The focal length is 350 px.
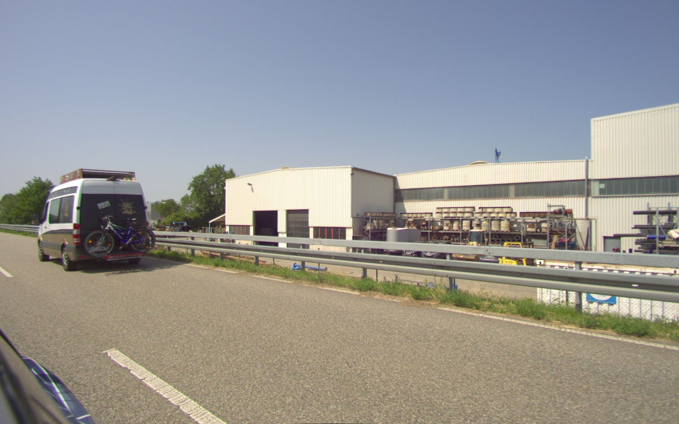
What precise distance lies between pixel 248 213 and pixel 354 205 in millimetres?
15596

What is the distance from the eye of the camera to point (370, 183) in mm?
37684

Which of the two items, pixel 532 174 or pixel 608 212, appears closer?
pixel 608 212

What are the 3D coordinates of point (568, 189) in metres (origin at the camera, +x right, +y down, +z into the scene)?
(20.82, -1.82, 31.39)

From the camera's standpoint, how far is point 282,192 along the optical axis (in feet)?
133

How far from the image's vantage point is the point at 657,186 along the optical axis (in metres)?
27.9

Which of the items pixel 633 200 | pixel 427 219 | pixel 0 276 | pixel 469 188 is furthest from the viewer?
pixel 427 219

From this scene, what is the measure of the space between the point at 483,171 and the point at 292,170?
66.2 feet

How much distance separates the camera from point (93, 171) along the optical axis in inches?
355

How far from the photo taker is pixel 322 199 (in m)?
36.9

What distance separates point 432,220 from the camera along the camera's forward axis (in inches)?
1524

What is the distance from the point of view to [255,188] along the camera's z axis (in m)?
43.3

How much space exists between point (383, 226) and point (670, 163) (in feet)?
77.1

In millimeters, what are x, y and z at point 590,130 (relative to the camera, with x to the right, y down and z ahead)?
(22093, -6734, 30386)

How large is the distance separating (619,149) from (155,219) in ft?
115

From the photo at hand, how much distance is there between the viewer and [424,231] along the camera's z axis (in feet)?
125

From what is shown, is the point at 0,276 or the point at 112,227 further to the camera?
the point at 0,276

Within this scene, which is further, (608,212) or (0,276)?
(608,212)

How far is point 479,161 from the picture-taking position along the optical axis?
37.0 m

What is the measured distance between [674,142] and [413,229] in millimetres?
21179

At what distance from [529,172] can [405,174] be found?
12750 mm

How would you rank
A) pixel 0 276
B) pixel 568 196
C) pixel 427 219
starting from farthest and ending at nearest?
pixel 427 219 > pixel 568 196 > pixel 0 276

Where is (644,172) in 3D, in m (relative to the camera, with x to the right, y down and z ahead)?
(24.87, -3.00, 28.26)
